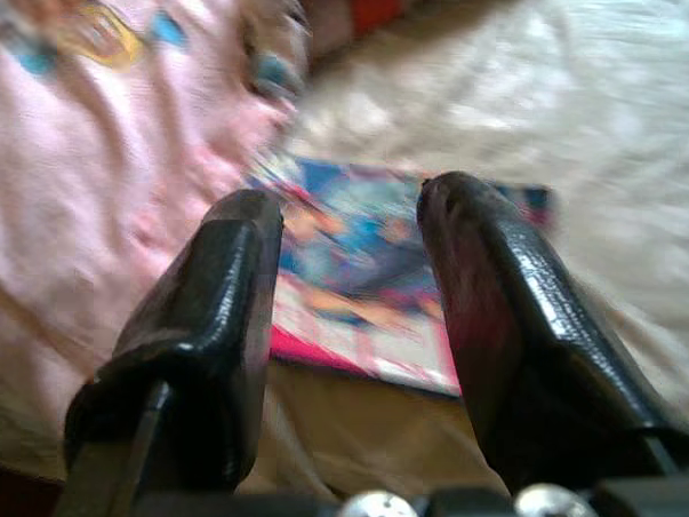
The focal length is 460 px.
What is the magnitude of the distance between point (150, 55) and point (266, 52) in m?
0.096

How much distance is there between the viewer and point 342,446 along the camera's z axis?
259 mm

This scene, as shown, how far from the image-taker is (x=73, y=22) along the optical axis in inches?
15.06

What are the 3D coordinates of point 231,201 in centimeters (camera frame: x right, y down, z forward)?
(-2.1, -1.0, 8.2)

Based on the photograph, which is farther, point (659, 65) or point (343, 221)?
point (659, 65)

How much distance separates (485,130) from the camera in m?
0.362

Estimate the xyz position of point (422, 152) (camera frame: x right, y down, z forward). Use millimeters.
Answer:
(60, -82, 351)

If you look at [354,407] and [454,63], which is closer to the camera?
[354,407]

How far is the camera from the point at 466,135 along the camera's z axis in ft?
1.182

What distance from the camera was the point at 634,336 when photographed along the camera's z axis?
10.38 inches

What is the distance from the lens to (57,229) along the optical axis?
0.288 metres

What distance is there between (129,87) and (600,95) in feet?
1.270

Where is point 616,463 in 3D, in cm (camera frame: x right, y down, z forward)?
(3.7, 2.8, 6.2)

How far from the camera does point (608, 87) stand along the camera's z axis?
38.6 cm

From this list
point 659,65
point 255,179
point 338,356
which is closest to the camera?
point 338,356

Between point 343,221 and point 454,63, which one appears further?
point 454,63

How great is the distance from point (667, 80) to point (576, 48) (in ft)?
0.273

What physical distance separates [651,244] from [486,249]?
11.50 inches

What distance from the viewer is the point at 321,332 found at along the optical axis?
26.5 cm

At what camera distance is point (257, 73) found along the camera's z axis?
365mm

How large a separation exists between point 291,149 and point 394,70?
0.448 feet

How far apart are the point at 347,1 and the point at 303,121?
14.1 centimetres

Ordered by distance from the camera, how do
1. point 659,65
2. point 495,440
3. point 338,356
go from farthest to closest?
1. point 659,65
2. point 338,356
3. point 495,440
